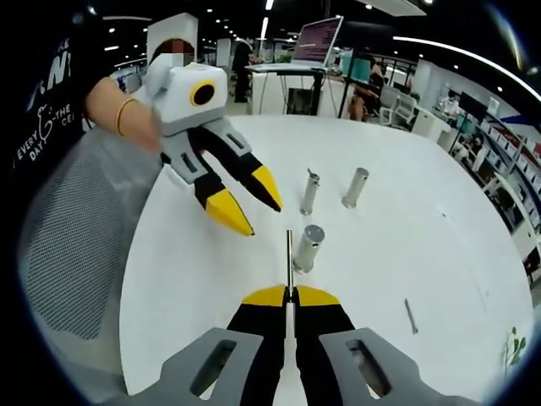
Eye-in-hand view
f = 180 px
Prompt: Is the distance from the camera to the point at x=190, y=104 smaller than the distance from the camera to the point at x=397, y=254? Reply YES or NO.
Response: YES.

Prompt: how far apart the point at x=379, y=247 and the point at x=363, y=66
Response: About 1.828 metres.

Prompt: is the point at x=149, y=266 more distant from the lens than the point at x=379, y=247
Reply YES or NO.
Response: NO.

